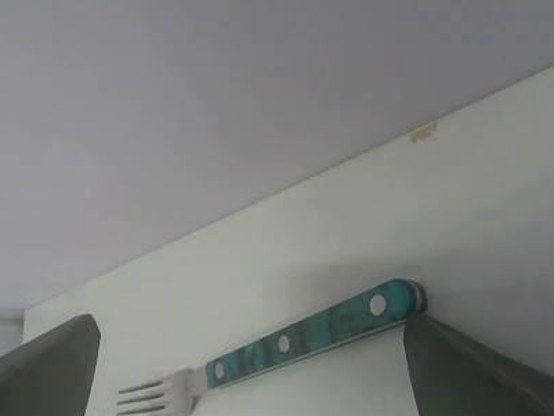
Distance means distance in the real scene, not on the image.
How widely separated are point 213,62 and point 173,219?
0.480 feet

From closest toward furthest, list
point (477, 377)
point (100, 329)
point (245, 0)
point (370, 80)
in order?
point (477, 377)
point (245, 0)
point (370, 80)
point (100, 329)

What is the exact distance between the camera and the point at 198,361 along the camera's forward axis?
0.268 meters

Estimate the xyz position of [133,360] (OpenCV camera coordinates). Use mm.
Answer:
(-96, 101, 347)

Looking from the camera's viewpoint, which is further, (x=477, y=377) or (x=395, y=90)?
(x=395, y=90)

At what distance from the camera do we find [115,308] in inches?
15.48

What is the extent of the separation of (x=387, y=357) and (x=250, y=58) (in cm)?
9.9

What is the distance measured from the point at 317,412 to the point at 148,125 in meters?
0.118

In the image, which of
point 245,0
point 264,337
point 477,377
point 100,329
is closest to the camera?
point 477,377

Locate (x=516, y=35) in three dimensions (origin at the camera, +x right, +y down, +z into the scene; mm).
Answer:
(60, -43, 144)

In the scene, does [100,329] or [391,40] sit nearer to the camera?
[391,40]

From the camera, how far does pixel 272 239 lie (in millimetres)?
231

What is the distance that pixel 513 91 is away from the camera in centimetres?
14.9

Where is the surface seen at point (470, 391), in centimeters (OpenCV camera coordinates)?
(3.6, 3.4, 9.9)

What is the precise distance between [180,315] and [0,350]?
0.584m

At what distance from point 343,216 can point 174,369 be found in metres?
0.152

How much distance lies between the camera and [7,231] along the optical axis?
1.015ft

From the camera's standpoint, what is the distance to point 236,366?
0.225 metres

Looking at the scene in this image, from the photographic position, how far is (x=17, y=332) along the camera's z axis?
76.1 cm

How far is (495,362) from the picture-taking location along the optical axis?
0.099 meters

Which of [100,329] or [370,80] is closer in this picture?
[370,80]

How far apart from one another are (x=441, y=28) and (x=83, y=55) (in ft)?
0.309

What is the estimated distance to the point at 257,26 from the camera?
13.8 cm
